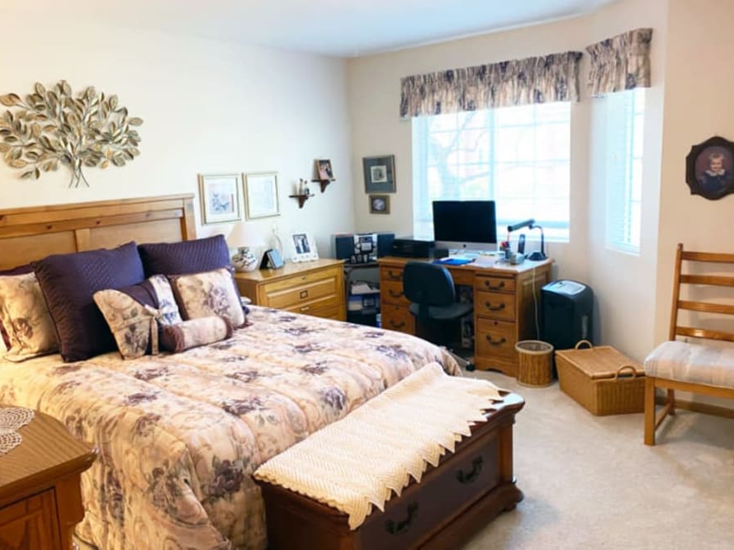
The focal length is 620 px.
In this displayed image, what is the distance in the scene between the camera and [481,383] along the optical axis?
2.75 m

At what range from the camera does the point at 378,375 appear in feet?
8.88

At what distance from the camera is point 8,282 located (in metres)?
2.99

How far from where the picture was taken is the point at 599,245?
4279 mm

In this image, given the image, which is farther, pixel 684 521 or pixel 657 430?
pixel 657 430

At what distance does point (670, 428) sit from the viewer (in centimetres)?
340

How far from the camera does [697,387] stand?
3005 mm

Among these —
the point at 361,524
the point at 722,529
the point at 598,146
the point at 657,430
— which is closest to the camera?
the point at 361,524

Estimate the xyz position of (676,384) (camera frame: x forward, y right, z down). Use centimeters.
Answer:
(306, 149, 53)

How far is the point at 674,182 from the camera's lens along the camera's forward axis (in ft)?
11.5

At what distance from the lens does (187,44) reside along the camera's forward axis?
161 inches

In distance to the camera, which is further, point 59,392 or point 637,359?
point 637,359

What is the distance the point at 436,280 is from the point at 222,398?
2043 millimetres

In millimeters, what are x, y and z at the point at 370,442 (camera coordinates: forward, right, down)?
(2200, 11, 591)

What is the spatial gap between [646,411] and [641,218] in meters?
1.21

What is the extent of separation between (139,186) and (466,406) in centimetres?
255

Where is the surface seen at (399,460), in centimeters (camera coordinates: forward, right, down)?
(208, 11, 62)

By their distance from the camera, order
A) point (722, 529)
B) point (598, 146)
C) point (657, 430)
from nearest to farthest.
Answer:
point (722, 529) → point (657, 430) → point (598, 146)

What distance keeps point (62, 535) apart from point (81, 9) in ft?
10.1

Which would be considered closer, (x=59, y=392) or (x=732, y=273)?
(x=59, y=392)

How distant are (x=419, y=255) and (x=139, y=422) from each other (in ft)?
9.84

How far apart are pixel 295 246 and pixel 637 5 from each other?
281 centimetres

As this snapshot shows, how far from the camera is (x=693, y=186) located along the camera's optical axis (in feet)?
11.3
